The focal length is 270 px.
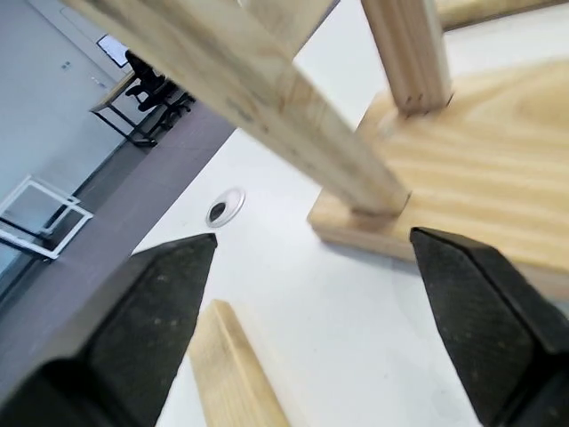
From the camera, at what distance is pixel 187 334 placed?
7.5 centimetres

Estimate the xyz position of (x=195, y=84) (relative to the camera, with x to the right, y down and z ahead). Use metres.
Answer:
(-0.036, -0.052, 0.099)

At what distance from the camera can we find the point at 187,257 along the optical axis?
78mm

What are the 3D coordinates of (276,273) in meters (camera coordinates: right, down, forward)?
(-0.014, 0.041, 0.235)

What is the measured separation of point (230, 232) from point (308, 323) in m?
0.157

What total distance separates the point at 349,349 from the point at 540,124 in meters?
0.170

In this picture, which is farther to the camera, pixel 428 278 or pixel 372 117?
pixel 372 117

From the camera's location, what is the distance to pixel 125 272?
0.198 ft

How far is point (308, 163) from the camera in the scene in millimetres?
132

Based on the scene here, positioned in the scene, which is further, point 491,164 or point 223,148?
point 223,148

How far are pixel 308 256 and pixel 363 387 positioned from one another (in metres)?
0.103

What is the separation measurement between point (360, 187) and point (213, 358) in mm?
160

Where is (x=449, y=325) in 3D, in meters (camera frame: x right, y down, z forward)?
(0.043, 0.027, 0.074)

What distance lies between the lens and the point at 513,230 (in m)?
0.128

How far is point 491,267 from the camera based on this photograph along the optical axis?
0.062 m

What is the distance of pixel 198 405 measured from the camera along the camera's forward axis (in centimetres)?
20.2

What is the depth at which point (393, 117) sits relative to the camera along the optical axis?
0.220 meters

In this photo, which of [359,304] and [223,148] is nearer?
[359,304]

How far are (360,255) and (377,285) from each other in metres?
0.027

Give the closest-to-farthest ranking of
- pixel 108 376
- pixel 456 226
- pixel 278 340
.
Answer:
pixel 108 376
pixel 456 226
pixel 278 340

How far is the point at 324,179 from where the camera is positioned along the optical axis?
14.4cm

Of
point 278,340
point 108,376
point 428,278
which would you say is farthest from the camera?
point 278,340

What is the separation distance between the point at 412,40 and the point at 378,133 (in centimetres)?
6.5
